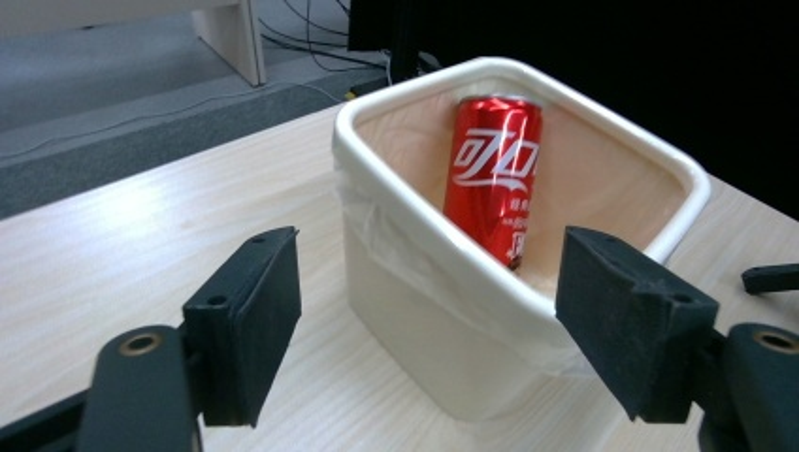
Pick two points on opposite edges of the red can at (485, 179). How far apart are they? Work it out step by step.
Actual size ≈ 5.1 cm
Edges: (449, 174), (531, 186)
Apparent size = √((531 - 449)² + (186 - 174)²) = 83 px
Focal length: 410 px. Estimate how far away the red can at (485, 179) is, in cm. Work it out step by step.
Distance from the camera = focal length × actual size / apparent size = 410 × 5.1 / 83 = 25.2 cm
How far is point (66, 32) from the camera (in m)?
1.751
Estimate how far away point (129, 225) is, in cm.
33.2
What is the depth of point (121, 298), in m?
0.288
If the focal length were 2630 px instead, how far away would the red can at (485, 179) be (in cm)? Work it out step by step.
Distance from the camera = focal length × actual size / apparent size = 2630 × 5.1 / 83 = 161.6 cm
